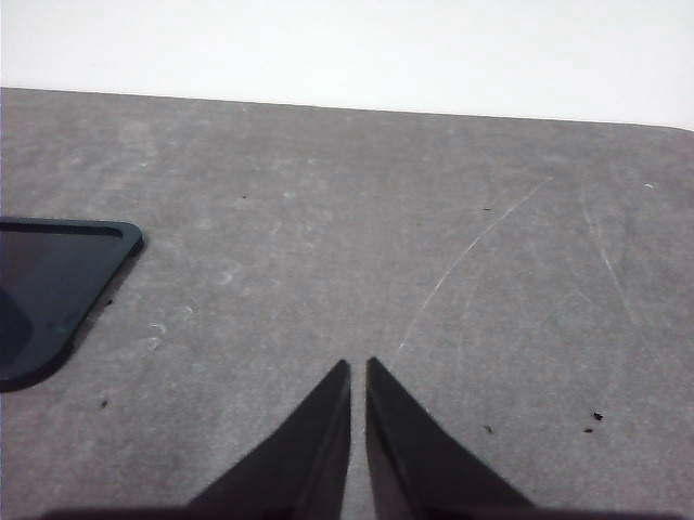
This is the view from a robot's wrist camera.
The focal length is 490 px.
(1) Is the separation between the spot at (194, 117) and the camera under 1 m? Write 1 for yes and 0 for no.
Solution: 1
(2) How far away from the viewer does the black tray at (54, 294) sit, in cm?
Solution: 31.1 cm
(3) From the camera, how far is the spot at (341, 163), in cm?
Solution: 53.0 cm
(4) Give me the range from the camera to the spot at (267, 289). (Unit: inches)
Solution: 13.3 in
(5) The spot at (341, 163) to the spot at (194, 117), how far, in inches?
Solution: 8.7 in
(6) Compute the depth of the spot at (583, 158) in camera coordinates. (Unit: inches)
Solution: 23.2 in
